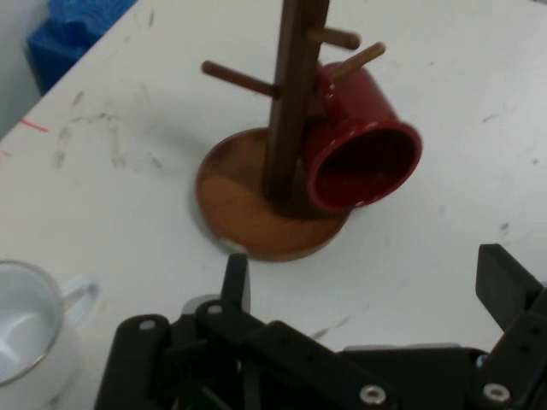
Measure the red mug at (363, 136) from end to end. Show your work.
True size ≈ 10.6 cm
Opposite edges: (349, 208), (375, 83)
Size in the image = √((375 − 349)² + (208 − 83)²) = 128 px
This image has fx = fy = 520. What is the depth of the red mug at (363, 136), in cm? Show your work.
Depth = focal length × true size ÷ size in the image = 520 × 10.6 ÷ 128 = 43.1 cm
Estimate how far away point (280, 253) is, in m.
0.439
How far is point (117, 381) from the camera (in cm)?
10.9
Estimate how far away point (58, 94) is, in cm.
54.0
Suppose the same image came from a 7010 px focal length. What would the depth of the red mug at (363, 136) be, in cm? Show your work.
Depth = focal length × true size ÷ size in the image = 7010 × 10.6 ÷ 128 = 580.5 cm
